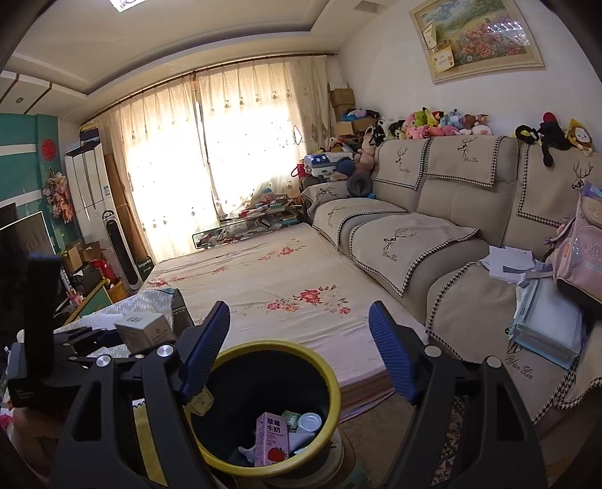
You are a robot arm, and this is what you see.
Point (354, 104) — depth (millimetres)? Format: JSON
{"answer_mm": 2441}
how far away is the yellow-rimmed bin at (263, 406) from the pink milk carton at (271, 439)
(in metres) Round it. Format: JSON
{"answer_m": 0.09}
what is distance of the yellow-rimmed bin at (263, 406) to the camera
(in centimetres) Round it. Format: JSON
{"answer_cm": 38}
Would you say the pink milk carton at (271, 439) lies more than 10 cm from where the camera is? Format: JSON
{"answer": true}
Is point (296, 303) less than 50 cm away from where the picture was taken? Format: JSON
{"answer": false}
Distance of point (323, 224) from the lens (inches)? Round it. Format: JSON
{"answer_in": 74}
